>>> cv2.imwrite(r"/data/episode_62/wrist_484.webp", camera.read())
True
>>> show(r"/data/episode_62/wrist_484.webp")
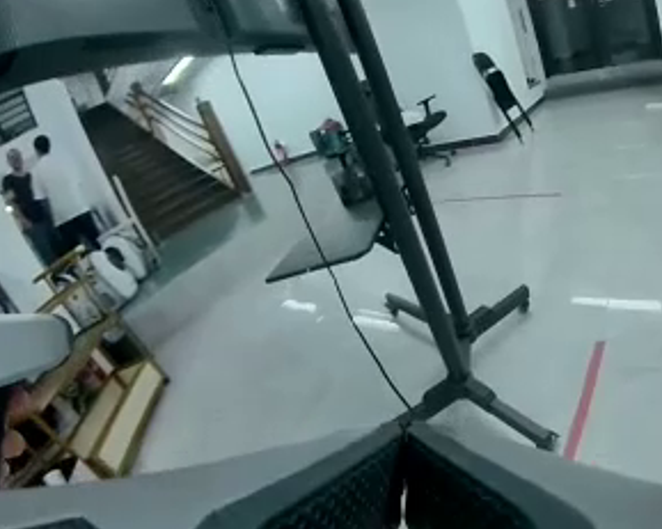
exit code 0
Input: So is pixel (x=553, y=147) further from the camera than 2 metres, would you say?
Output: yes
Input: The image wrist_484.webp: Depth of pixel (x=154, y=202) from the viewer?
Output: 4.35 metres
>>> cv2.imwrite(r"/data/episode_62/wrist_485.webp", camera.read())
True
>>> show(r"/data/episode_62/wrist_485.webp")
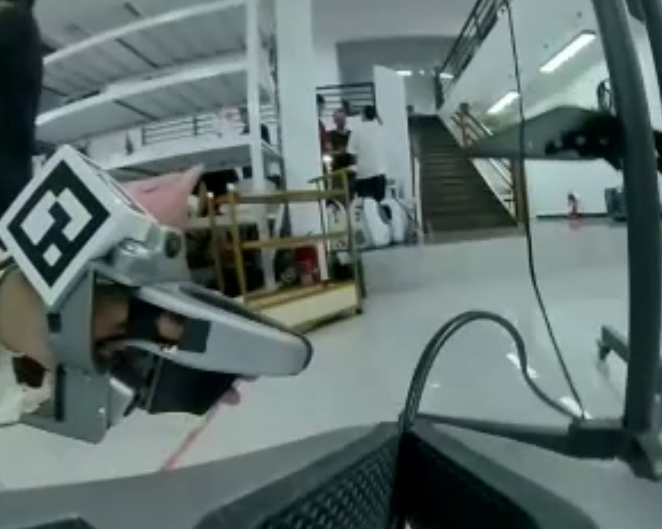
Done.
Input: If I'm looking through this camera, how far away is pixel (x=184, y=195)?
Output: 1.63 metres
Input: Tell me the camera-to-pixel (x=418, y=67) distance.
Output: 7.15 metres
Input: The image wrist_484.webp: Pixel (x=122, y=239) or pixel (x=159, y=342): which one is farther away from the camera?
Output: pixel (x=122, y=239)
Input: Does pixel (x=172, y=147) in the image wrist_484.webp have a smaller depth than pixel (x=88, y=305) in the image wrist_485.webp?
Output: no
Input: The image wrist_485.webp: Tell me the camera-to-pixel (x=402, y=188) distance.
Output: 4.11 metres
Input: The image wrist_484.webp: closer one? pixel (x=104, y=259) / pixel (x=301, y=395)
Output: pixel (x=301, y=395)
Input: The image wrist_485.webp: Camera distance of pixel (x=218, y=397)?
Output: 0.23 metres
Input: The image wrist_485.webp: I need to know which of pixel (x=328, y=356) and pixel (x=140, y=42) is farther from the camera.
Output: pixel (x=140, y=42)
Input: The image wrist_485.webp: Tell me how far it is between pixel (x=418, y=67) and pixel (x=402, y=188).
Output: 4.87 metres
